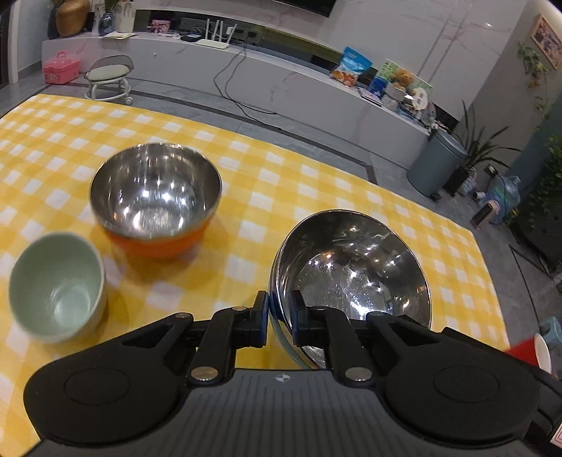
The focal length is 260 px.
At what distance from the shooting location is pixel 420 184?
55.96 inches

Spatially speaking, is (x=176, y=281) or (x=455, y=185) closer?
(x=176, y=281)

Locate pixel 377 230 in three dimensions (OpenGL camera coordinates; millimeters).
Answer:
(74, 4, -195)

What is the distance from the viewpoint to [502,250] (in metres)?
1.47

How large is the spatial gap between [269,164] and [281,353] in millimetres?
276

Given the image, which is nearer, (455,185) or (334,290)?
(334,290)

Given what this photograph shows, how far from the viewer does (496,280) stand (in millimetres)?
1185

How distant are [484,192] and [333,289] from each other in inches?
95.13

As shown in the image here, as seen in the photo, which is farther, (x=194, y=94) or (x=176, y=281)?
(x=194, y=94)

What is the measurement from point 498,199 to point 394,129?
1132 mm

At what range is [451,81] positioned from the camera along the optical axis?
1257mm

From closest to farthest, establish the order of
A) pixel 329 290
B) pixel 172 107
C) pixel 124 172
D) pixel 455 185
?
pixel 329 290, pixel 124 172, pixel 172 107, pixel 455 185

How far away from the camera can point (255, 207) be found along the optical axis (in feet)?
1.06

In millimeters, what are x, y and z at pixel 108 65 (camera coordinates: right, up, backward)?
(-821, 801, -843)

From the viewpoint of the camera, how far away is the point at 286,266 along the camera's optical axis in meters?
0.17

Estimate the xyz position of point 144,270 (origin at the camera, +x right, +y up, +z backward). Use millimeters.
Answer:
(-130, -34, -223)

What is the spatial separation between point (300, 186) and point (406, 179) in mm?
1354

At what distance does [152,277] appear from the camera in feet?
0.73

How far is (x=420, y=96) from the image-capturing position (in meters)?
1.34

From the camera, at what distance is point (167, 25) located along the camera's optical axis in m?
1.20

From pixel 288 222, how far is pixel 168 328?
0.821 feet

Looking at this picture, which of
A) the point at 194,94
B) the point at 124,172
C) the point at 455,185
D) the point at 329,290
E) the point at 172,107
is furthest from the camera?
the point at 455,185

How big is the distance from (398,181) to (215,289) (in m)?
1.44
